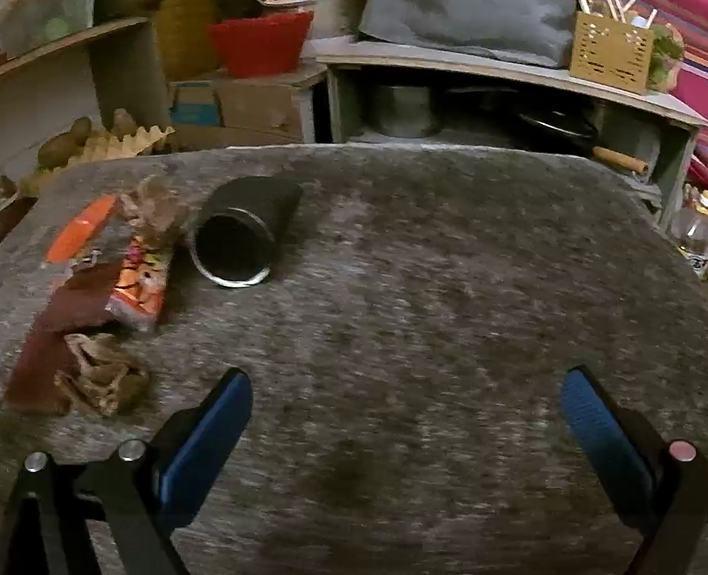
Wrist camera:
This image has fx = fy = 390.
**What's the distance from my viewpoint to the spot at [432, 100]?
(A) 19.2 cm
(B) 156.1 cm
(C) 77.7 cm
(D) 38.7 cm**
(C) 77.7 cm

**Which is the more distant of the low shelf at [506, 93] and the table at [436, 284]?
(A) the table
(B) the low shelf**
(B) the low shelf

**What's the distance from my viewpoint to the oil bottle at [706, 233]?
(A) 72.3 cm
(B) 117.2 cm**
(A) 72.3 cm

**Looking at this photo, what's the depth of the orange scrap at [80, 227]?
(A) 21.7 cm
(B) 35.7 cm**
(A) 21.7 cm

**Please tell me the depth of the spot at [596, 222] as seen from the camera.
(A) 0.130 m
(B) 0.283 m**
(B) 0.283 m

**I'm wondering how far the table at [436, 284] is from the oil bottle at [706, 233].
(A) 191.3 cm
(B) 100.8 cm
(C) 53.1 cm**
(B) 100.8 cm

